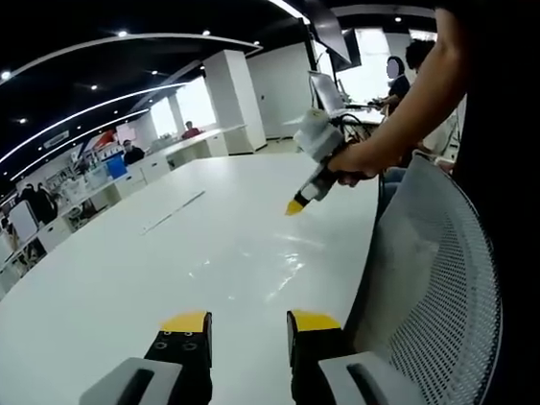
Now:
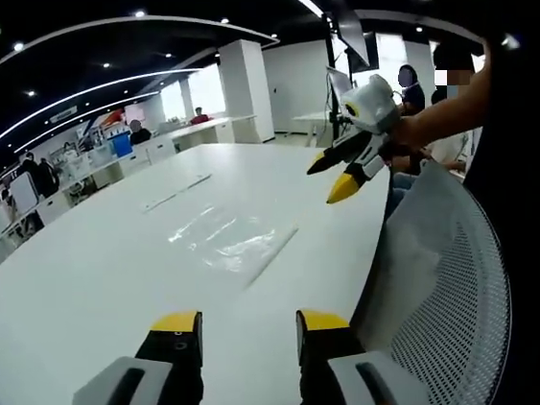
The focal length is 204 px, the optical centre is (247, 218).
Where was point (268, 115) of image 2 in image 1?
[258, 123]
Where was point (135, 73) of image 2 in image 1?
[124, 92]
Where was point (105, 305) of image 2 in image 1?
[113, 324]
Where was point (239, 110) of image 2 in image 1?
[229, 121]
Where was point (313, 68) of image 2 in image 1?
[298, 71]
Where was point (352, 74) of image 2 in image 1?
[336, 73]
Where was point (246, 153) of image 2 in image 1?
[239, 164]
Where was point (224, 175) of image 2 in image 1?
[218, 189]
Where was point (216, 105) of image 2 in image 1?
[206, 117]
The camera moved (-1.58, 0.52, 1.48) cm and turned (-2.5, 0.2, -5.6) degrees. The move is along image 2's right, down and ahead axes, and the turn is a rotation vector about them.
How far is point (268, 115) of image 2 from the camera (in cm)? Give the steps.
In image 1: (258, 123)
Lens distortion: too large to triangulate
Depth by eye ≈ 427.1 cm
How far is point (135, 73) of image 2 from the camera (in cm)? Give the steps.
In image 1: (124, 92)
Lens distortion: too large to triangulate
Depth by eye ≈ 390.7 cm
